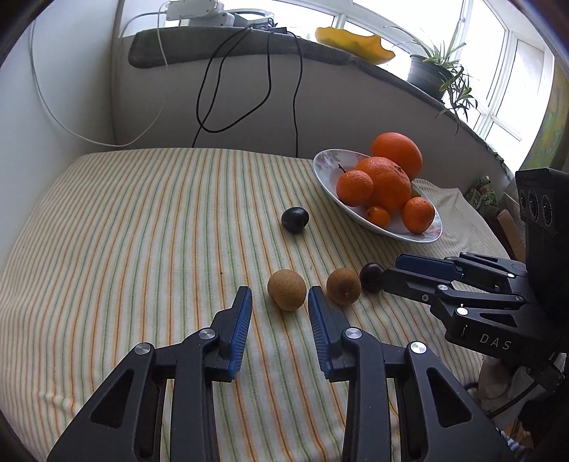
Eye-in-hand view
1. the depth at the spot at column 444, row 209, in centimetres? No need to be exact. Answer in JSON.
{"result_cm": 33}
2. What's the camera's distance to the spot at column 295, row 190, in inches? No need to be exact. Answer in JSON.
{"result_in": 10}
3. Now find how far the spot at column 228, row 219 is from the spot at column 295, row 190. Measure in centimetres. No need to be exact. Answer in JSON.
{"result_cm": 9}
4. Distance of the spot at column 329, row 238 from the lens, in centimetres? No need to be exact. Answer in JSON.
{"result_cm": 20}
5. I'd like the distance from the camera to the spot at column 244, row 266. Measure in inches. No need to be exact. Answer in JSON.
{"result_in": 6}
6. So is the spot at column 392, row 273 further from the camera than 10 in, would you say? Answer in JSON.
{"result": false}
